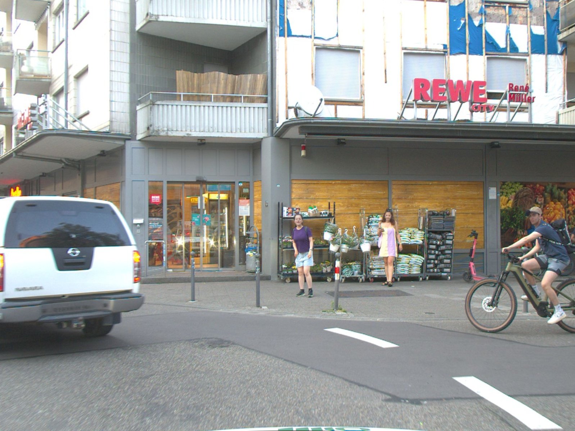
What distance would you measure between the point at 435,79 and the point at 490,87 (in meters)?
3.43

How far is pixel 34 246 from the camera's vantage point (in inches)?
244

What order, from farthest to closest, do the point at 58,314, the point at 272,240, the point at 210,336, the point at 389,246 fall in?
the point at 272,240
the point at 389,246
the point at 210,336
the point at 58,314

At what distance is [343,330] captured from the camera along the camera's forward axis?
8.08m

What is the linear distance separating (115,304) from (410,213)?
10141mm

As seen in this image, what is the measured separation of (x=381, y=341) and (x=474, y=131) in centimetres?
802

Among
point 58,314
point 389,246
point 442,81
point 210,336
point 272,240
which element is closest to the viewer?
point 58,314

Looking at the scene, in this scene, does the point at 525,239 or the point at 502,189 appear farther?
the point at 502,189

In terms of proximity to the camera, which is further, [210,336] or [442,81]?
[442,81]

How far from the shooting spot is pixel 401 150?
15.3 m

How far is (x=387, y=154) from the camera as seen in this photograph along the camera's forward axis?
50.0 ft

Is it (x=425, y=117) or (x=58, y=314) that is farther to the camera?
(x=425, y=117)

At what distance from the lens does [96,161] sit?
57.6 ft

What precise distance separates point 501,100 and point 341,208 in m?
5.48

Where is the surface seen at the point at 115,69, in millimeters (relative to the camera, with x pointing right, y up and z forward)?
(-4485, 3610, 15123)

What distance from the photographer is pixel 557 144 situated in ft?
52.6

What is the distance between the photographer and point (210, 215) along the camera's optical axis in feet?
51.5

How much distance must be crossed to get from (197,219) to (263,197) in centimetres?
199

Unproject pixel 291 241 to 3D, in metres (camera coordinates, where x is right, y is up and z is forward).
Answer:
(0.09, -0.61, 14.17)

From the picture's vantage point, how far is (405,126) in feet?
44.0

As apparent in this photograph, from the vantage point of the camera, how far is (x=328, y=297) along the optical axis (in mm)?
11162

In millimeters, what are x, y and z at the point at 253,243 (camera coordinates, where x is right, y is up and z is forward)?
(-884, -694, 14931)

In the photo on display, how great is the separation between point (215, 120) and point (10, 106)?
19183mm
